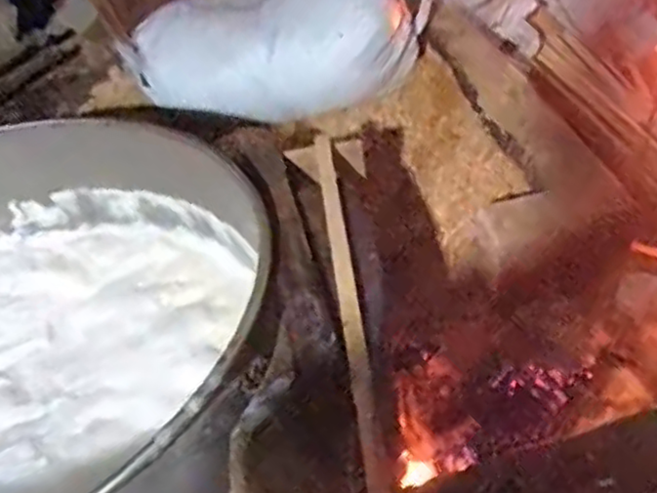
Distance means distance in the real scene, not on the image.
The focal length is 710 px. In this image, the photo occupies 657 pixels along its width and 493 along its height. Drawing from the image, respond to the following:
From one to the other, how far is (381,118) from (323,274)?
0.79 meters

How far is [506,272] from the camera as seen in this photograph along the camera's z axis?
1.35 m

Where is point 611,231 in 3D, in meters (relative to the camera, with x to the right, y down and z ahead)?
(0.545, -0.028, 1.325)

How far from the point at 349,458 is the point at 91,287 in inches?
27.83

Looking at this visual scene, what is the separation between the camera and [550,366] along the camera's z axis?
1312 millimetres

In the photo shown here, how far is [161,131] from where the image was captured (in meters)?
1.61

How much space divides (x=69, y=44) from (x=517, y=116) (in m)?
1.22

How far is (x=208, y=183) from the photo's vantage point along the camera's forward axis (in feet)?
5.78

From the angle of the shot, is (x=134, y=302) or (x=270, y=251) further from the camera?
(x=134, y=302)

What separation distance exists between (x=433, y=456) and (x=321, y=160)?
575mm

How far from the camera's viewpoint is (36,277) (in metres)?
1.53

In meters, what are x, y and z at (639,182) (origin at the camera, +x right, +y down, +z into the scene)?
(0.971, -0.200, 2.132)

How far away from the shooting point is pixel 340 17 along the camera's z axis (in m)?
1.60

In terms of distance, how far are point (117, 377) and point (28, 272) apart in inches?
15.91

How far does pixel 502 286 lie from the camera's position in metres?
1.36

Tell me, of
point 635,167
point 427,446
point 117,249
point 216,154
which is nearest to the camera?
point 427,446

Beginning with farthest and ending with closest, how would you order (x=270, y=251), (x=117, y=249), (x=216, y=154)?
1. (x=216, y=154)
2. (x=117, y=249)
3. (x=270, y=251)

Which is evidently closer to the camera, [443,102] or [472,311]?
[472,311]

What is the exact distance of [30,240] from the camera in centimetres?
158.2

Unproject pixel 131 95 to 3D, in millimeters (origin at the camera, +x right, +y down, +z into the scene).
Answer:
(-528, -409, 1962)

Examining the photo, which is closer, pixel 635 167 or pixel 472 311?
pixel 472 311

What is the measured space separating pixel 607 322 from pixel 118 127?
1074 millimetres

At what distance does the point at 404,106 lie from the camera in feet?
5.63
